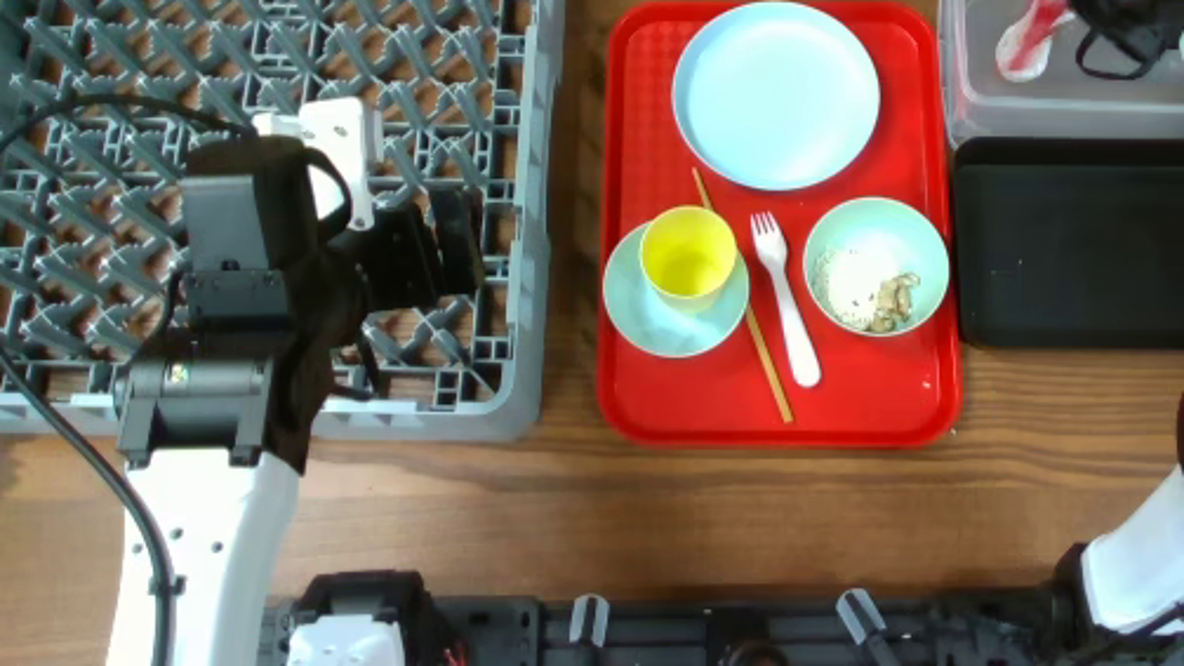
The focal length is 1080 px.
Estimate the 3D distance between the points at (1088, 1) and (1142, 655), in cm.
43.4
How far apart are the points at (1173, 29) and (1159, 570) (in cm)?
29.7
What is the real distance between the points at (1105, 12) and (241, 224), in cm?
55.4
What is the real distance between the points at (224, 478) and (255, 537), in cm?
2.9
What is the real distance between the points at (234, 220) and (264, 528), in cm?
14.6
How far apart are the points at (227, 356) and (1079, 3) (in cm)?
57.4
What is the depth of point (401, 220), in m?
0.64
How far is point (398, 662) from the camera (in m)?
0.67
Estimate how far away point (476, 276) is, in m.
0.67
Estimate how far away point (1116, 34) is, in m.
0.73
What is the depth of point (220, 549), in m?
0.45
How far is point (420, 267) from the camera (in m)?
0.65
